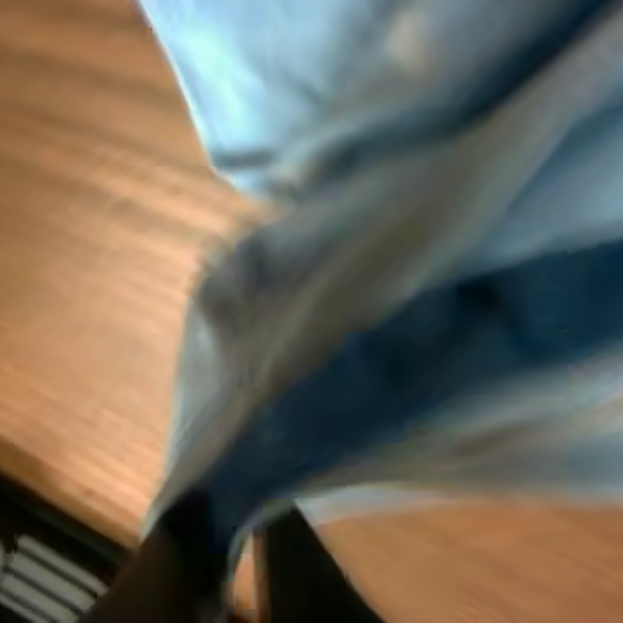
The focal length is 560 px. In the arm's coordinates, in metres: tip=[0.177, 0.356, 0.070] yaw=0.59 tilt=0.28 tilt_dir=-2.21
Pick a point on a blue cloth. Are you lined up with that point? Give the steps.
Blue cloth: pixel (495, 227)
Where the gripper would land: (300, 308)
Error right in the picture: about 0.046 m
Error up in the picture: about 0.027 m
Picture right, in the arm's axes = (cos(yaw), sin(yaw)) = (cos(0.59), sin(0.59)) = (0.831, 0.556)
Picture up, in the arm's axes = (-sin(yaw), cos(yaw)) = (-0.556, 0.831)
Move = error right * picture right + error up * picture up = 0.046 * (0.831, 0.556) + 0.027 * (-0.556, 0.831) = (0.023, 0.048) m
Goal = tip + move = (0.177, 0.356) + (0.023, 0.048) = (0.200, 0.404) m
Length of the move = sqrt(0.023^2 + 0.048^2) = 0.053 m
Lined up (within 0.02 m)? 0.053 >= 0.02, so no
